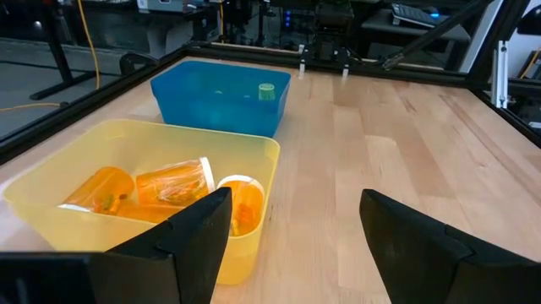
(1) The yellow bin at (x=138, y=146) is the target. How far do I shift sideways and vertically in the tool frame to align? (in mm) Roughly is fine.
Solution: left: 163, down: 41
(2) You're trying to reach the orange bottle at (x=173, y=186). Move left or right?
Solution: left
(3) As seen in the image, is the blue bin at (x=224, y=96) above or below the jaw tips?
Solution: above
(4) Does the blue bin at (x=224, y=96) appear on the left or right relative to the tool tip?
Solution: left
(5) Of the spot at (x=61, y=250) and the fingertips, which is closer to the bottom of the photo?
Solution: the spot at (x=61, y=250)
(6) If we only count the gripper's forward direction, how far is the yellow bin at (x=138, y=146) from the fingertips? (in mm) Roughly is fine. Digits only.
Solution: 196
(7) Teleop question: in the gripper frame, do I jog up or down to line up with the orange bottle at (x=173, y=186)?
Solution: down
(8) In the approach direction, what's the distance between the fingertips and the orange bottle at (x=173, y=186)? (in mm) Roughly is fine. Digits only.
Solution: 131
